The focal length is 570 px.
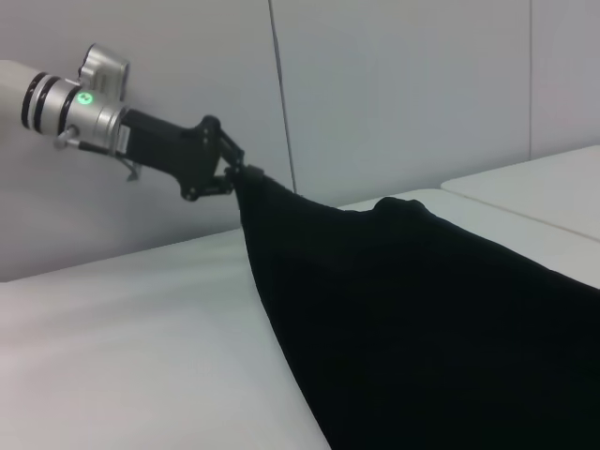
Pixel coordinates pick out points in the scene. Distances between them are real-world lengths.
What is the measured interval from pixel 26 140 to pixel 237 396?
0.44m

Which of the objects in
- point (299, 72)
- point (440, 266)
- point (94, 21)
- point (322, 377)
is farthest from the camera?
point (299, 72)

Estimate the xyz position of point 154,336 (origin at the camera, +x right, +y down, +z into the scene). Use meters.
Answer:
(-0.130, 0.094, 0.491)

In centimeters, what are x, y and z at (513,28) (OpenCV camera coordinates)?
(29.9, -28.6, 82.8)

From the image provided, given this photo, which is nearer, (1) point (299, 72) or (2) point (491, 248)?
(2) point (491, 248)

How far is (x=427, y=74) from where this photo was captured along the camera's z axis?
2.646ft

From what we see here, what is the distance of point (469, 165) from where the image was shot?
34.48 inches

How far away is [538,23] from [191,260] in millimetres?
607

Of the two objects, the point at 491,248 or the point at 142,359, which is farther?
the point at 491,248

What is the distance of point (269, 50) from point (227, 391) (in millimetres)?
469

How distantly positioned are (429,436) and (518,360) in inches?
3.81

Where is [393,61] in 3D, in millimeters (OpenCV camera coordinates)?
(120, -227, 782)

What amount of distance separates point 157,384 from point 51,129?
0.26 m

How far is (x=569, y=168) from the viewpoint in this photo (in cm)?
82.7

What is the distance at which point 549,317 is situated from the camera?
16.77 inches

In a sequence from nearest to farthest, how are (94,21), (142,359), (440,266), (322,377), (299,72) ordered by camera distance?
(322,377)
(142,359)
(440,266)
(94,21)
(299,72)

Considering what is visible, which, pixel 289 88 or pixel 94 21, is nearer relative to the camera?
pixel 94 21

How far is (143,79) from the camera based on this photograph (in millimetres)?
684

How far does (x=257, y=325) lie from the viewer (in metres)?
0.48

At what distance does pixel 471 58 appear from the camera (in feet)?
2.69

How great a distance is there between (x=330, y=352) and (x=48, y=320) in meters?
0.29

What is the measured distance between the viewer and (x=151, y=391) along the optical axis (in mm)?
409

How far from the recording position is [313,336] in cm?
44.1
